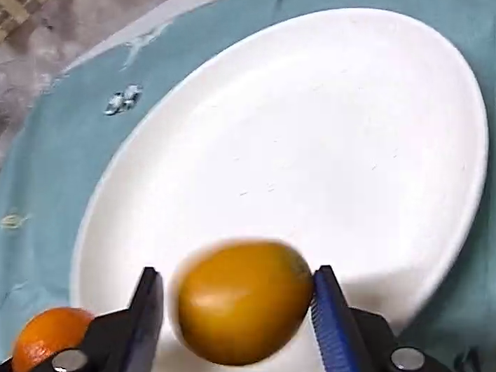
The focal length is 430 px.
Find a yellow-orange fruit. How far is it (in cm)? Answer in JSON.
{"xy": [243, 301], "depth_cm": 10.3}
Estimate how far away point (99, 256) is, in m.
0.271
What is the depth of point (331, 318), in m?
0.093
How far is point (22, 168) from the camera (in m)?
0.513
